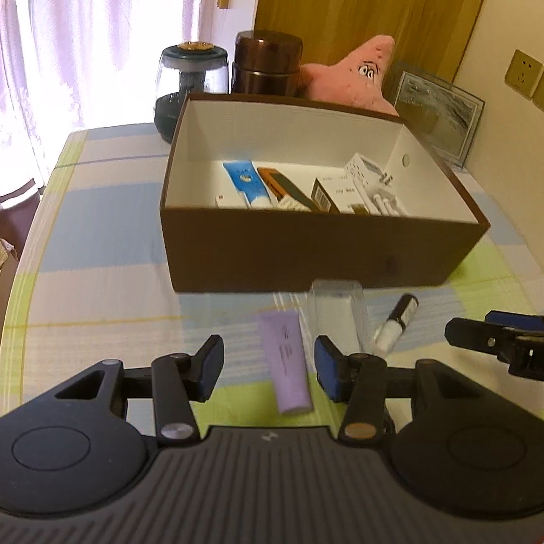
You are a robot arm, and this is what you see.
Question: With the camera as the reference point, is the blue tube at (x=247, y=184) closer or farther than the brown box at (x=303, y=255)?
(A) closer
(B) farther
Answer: B

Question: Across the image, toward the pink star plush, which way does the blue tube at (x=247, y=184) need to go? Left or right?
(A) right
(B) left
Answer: A

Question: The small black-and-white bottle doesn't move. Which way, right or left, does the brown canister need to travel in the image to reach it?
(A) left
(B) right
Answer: B

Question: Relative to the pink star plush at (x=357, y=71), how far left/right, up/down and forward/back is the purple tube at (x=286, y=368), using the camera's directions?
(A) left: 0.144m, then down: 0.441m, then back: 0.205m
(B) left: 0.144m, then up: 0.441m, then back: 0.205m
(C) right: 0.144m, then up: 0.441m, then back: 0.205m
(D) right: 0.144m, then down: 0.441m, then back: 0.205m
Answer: A

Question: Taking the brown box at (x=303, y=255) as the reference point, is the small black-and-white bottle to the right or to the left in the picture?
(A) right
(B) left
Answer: A

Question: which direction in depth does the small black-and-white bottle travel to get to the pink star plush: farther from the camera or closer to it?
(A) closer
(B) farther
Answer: B

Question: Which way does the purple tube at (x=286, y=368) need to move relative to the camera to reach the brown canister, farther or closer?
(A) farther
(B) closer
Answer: A

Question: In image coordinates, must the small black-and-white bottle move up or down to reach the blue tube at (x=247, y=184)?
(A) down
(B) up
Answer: B

